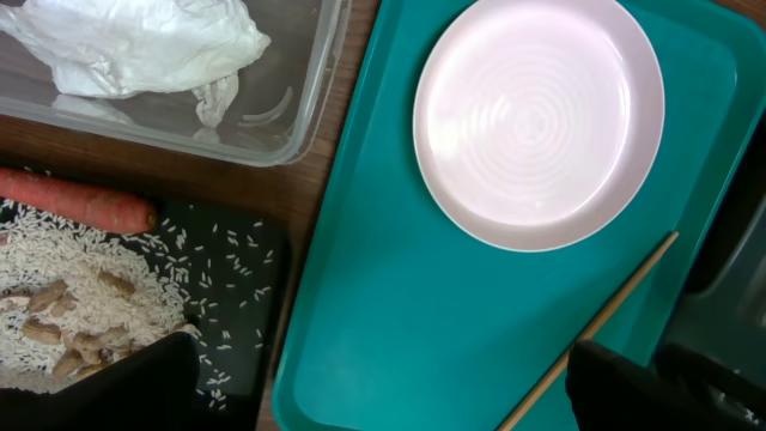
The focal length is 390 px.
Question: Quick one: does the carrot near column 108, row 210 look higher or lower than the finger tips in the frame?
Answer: higher

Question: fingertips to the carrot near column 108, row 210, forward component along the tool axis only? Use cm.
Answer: 15.0 centimetres

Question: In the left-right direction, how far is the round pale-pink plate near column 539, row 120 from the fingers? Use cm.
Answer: 11.6 centimetres right

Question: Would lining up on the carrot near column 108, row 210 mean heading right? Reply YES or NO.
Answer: NO

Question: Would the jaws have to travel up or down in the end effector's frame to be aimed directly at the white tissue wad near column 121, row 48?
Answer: up

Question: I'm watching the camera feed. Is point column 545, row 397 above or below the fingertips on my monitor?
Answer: below

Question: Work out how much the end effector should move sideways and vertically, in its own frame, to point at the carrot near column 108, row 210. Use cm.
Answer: 17.4 centimetres left, 3.1 centimetres down

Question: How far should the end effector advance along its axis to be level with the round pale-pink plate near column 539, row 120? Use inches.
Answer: 8.7 inches

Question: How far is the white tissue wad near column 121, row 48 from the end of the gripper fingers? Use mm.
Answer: 231 millimetres

